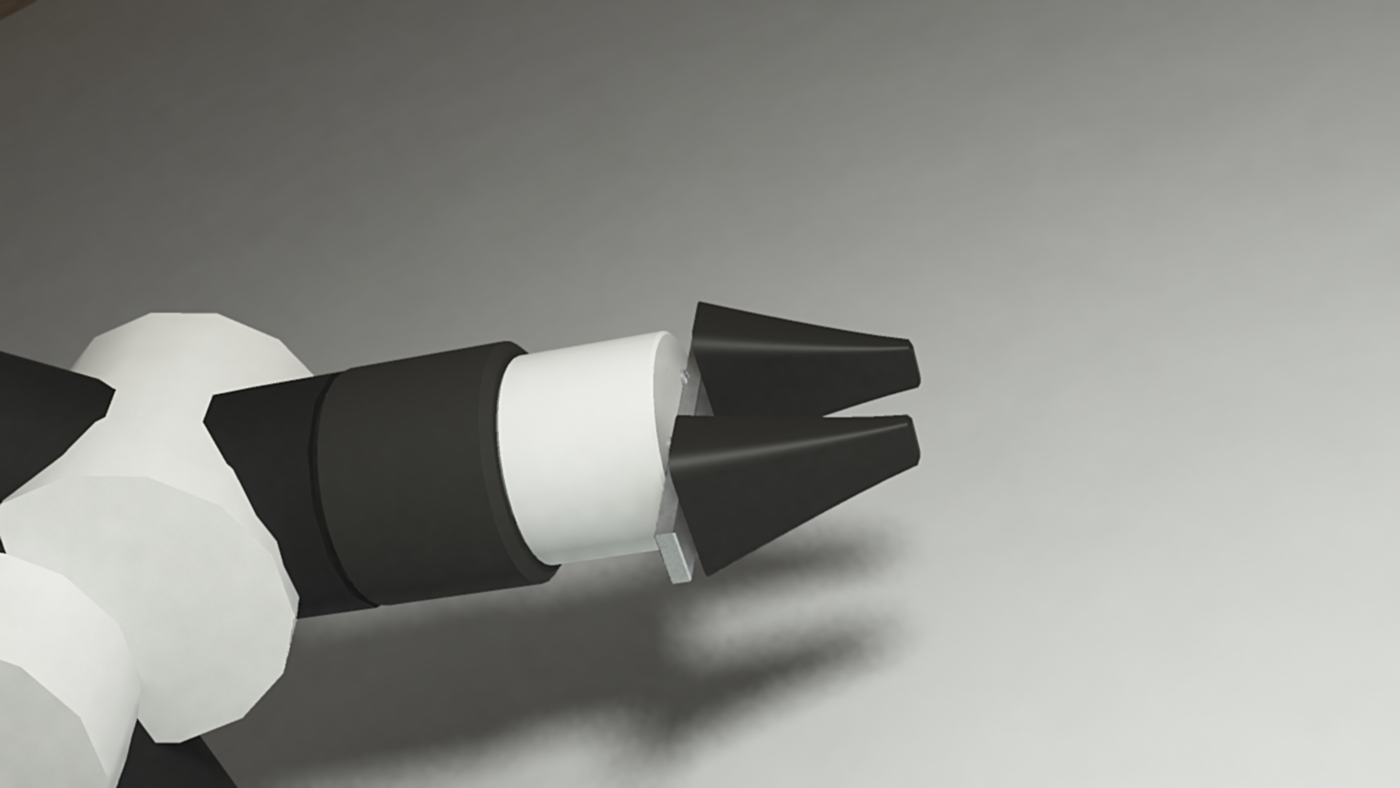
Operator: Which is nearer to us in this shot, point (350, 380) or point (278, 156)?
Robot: point (350, 380)
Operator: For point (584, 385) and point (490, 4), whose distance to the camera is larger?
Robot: point (490, 4)
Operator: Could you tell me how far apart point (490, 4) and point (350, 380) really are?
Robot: approx. 115.3 cm
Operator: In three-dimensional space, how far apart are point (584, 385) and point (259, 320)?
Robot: approx. 71.0 cm
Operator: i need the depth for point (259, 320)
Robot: approx. 117.0 cm
